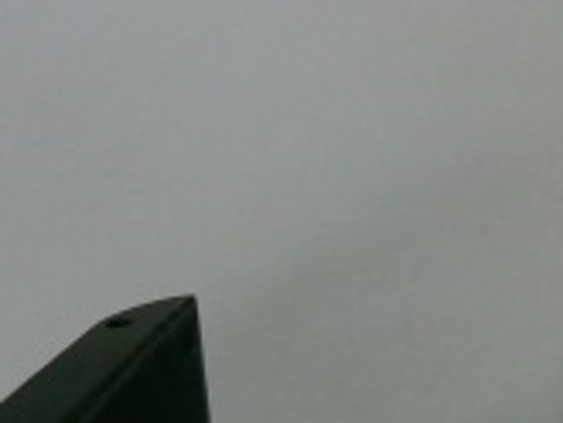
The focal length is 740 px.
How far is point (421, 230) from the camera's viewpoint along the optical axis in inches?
7.48

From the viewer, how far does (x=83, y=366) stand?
0.082 meters

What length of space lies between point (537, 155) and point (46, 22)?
0.174 meters

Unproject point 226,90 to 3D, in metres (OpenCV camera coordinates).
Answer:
(-0.015, -0.036, 0.238)

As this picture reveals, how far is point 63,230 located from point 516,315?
0.128m

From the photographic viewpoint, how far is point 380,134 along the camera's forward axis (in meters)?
0.212

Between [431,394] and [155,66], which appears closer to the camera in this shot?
[431,394]

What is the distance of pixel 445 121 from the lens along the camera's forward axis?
209 millimetres

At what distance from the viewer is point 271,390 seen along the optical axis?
0.579 ft

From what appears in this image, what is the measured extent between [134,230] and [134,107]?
1.80 inches

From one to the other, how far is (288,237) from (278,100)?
4.9cm

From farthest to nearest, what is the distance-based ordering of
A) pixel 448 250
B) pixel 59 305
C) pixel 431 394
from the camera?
pixel 59 305, pixel 448 250, pixel 431 394

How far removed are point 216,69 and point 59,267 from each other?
7.6cm

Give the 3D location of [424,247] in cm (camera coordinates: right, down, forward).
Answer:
(3.6, 0.9, 18.7)

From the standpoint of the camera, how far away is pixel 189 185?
220 millimetres

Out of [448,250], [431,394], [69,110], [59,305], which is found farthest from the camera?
[69,110]

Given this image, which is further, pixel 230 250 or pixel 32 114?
pixel 32 114

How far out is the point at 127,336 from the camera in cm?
8.9

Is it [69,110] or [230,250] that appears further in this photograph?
[69,110]

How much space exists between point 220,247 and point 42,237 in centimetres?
5.2

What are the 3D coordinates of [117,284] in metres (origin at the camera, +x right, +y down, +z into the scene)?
(-0.041, 0.020, 0.207)

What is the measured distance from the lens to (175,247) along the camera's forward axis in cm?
20.9

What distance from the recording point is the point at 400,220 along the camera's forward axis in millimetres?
194
